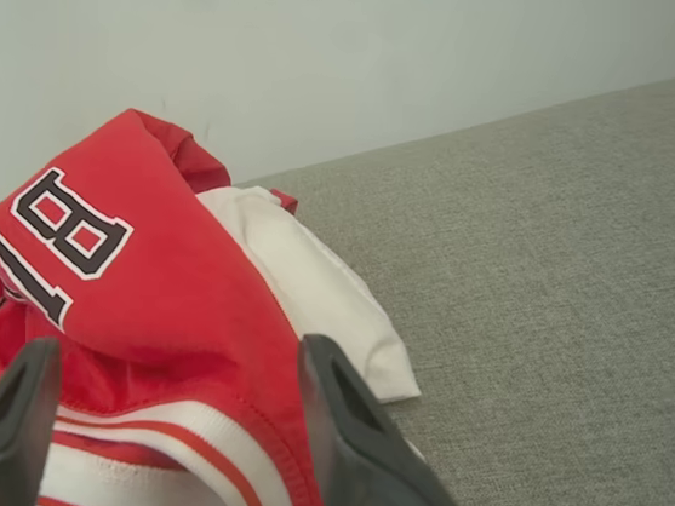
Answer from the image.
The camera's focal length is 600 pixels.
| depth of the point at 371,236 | 31.6 centimetres |
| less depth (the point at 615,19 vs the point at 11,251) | The point at 11,251 |
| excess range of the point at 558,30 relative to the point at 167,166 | 34.6 centimetres |
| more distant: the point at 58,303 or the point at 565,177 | The point at 565,177 |
